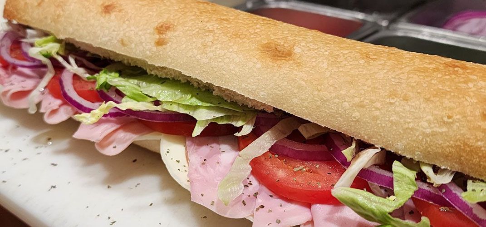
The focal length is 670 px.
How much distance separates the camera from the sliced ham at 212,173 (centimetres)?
34.6 cm
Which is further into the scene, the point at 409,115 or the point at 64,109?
The point at 64,109
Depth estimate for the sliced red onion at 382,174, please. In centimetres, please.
30.5 cm
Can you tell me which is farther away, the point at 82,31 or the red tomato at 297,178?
The point at 82,31
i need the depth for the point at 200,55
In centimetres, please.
34.1 cm
